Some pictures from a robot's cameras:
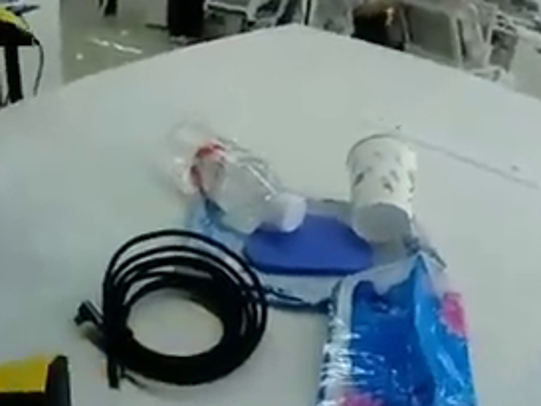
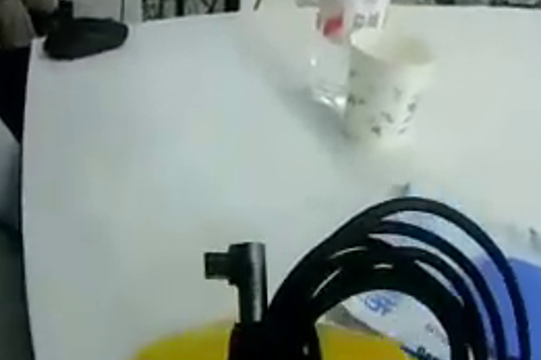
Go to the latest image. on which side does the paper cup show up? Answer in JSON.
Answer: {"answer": "right"}
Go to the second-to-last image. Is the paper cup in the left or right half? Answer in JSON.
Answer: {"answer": "right"}
